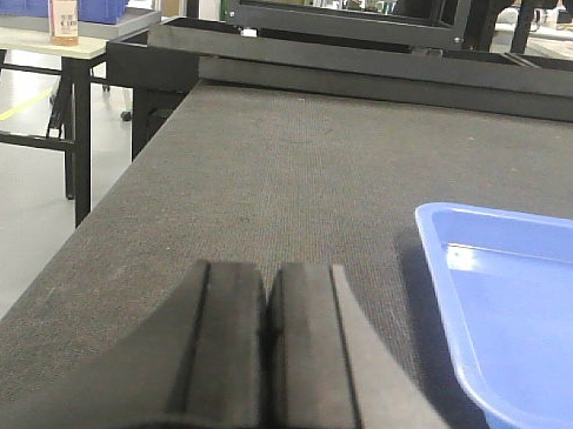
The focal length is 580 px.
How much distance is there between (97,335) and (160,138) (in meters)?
0.385

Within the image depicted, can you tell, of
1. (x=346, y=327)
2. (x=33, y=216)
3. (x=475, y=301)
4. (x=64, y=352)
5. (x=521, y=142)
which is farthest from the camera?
(x=33, y=216)

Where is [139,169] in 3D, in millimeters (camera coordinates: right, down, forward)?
(-153, -46, 595)

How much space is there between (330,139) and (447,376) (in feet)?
1.488

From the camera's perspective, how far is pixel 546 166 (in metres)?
0.760

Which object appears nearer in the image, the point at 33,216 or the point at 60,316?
the point at 60,316

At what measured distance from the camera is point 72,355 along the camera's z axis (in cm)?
33.1

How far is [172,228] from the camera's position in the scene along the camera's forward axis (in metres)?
0.486

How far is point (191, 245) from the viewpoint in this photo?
463 millimetres

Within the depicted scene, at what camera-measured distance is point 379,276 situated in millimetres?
454

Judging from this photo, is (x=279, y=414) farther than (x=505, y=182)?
No

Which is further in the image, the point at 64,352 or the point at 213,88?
the point at 213,88

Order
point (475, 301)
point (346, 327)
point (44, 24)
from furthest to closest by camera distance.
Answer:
point (44, 24) → point (475, 301) → point (346, 327)

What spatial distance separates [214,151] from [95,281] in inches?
12.05

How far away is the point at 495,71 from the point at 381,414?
96.9cm

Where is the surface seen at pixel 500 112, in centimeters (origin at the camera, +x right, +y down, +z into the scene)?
(35.2, -17.0, 97.4)

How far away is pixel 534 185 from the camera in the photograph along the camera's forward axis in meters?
0.694

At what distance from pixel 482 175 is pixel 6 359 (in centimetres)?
55.9

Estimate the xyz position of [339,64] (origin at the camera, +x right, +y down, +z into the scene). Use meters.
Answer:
(0.088, -0.250, 0.957)

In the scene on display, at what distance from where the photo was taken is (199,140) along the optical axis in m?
0.705

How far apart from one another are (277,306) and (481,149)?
74.9 cm

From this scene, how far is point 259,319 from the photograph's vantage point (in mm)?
95

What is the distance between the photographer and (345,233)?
51.7 centimetres
